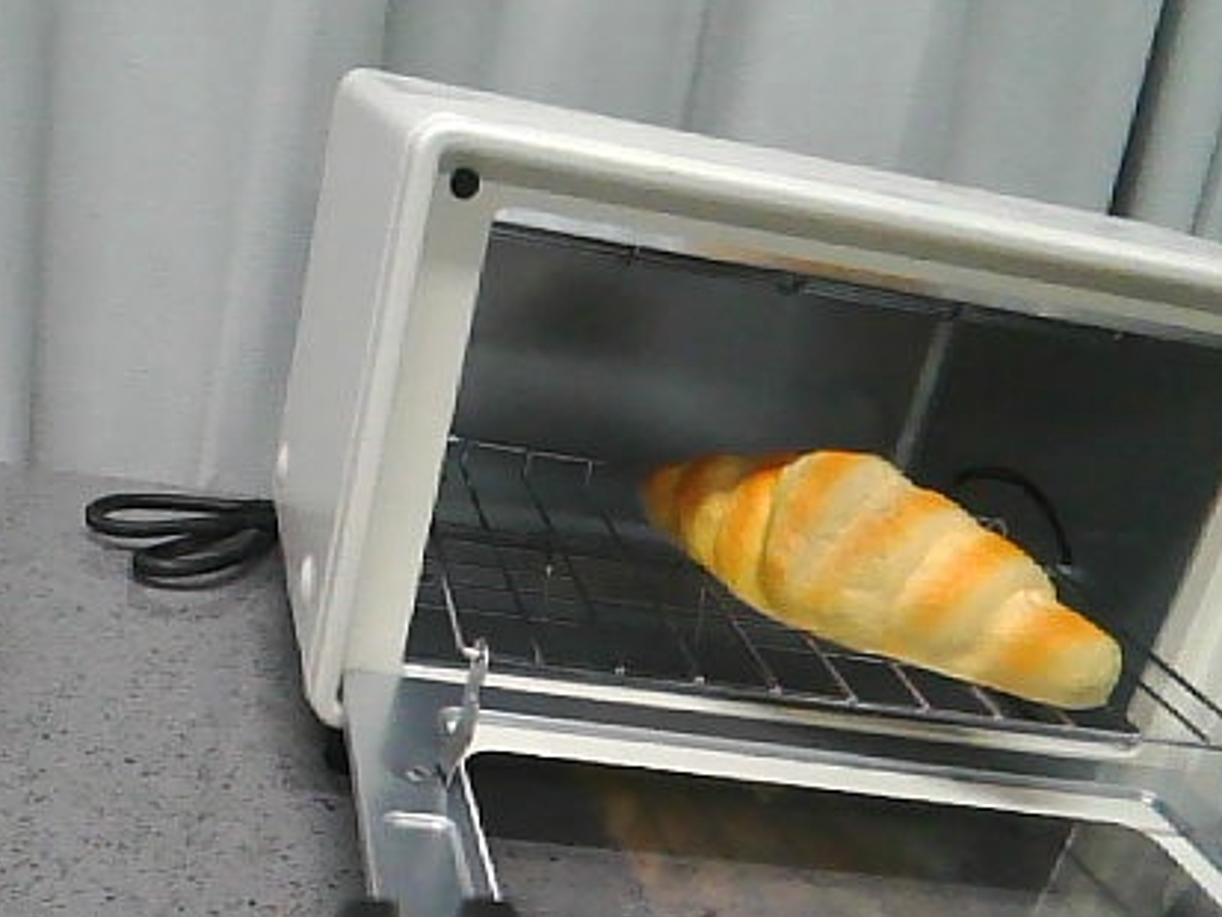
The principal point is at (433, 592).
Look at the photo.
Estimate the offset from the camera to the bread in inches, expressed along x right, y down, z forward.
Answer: (4.6, -0.6, 17.1)
